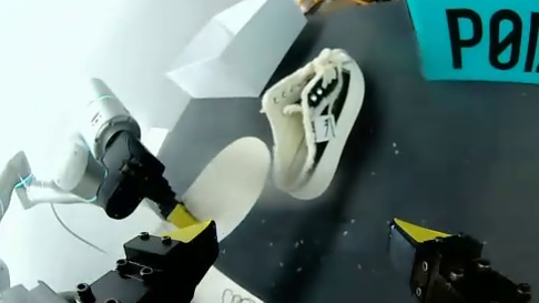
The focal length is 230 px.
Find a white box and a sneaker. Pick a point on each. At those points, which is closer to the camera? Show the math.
White box: at (237, 40), depth ≈ 46.4 cm
Sneaker: at (309, 118), depth ≈ 29.4 cm
Depths: 29.4 < 46.4
Closer to the camera: sneaker
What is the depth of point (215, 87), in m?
0.589
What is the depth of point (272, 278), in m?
0.292
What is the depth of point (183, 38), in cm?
146.0
